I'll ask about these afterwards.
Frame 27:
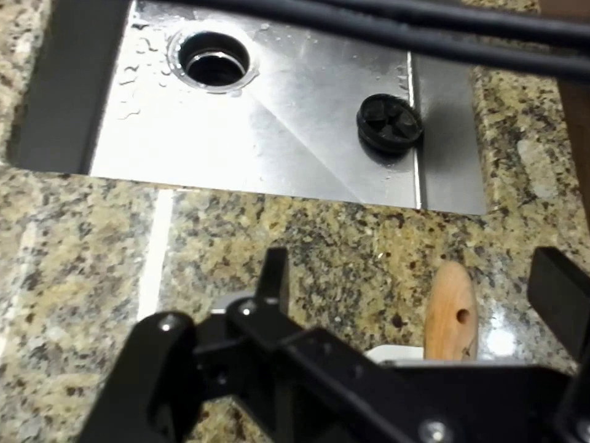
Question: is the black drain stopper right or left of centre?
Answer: right

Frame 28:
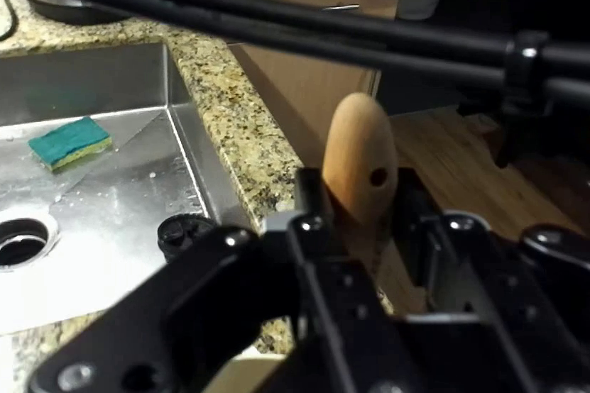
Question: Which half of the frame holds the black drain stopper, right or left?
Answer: left

